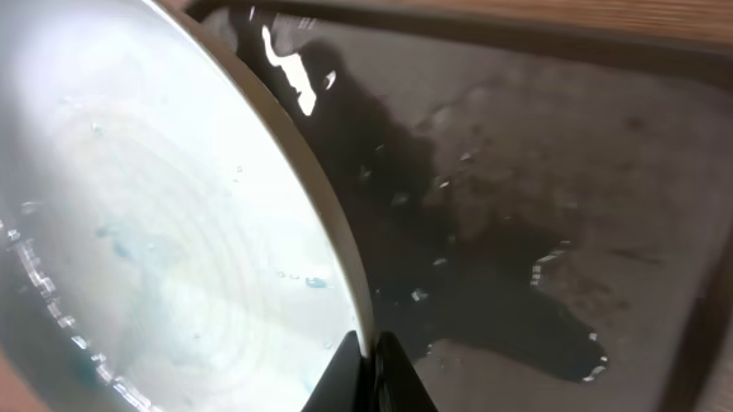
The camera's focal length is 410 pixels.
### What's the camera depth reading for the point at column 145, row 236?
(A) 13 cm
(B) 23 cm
A

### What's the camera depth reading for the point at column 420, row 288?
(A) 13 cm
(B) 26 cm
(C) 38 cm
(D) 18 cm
B

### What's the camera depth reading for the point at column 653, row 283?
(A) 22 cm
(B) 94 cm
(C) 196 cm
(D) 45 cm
A

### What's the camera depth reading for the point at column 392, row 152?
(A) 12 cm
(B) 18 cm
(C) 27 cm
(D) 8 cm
C

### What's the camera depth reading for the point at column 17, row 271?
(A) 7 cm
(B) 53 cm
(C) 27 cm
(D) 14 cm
D

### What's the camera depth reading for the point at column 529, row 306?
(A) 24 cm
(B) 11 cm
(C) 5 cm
A

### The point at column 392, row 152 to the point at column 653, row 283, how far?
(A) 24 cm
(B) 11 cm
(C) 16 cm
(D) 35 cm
C

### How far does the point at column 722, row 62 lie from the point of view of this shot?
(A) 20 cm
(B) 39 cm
A

